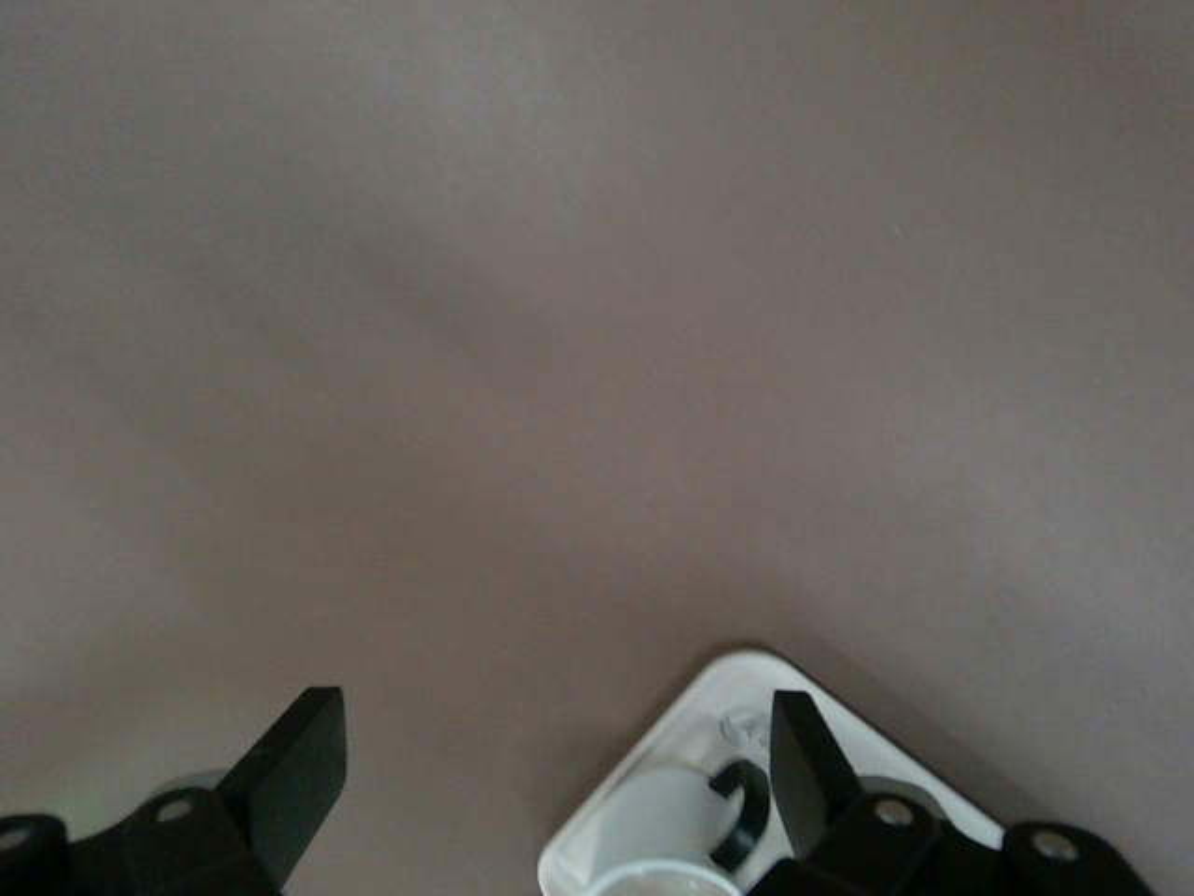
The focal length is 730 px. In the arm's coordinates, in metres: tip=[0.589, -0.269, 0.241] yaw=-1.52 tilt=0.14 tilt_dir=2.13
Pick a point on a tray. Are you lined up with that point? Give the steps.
Tray: at (747, 689)
Spot straight below the gripper: (638, 499)
Gap right in the image ~ 0.061 m
Gap up in the image ~ -0.110 m
Image right, in the arm's axes = (cos(yaw), sin(yaw)) = (cos(-1.52), sin(-1.52)) = (0.051, -0.999)
Image up, in the arm's axes = (-sin(yaw), cos(yaw)) = (0.999, 0.051)
Move = gap right * image right + gap up * image up = 0.061 * (0.051, -0.999) + (-0.110) * (0.999, 0.051) = (-0.107, -0.067) m
Target = tip + move = (0.589, -0.269) + (-0.107, -0.067) = (0.482, -0.336) m
Length of the move = sqrt((-0.107)**2 + (-0.067)**2) = 0.126 m
Lined up (within 0.02 m)? 0.126 >= 0.02, so no
